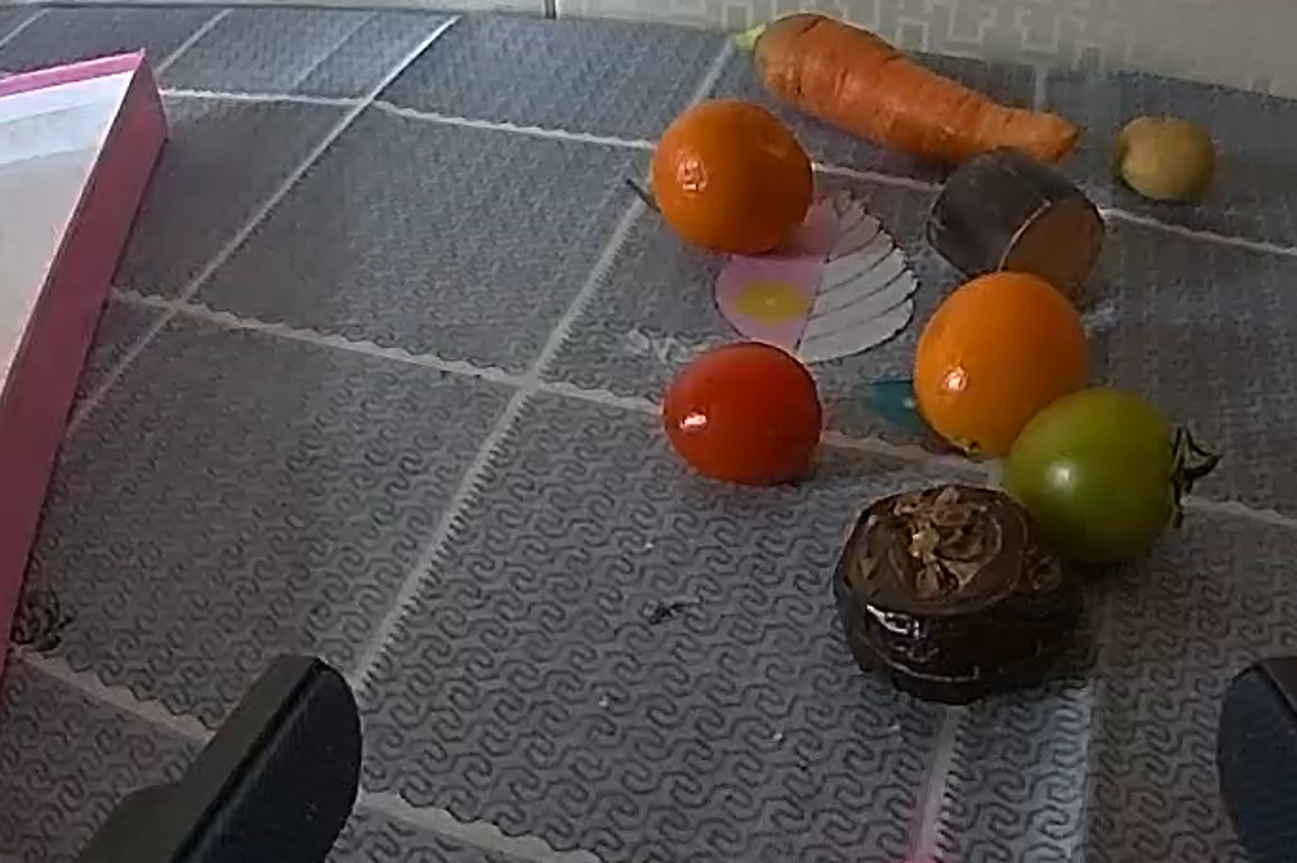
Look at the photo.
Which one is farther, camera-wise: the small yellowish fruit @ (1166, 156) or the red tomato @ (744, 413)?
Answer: The small yellowish fruit.
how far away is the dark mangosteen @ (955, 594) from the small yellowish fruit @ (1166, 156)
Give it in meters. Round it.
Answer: 0.17 m.
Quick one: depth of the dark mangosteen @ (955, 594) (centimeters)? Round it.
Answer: 19 cm.
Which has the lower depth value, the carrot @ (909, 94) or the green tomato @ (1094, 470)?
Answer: The green tomato.
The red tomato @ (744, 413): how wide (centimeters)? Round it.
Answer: 3 cm.
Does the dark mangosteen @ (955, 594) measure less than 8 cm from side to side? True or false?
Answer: True.
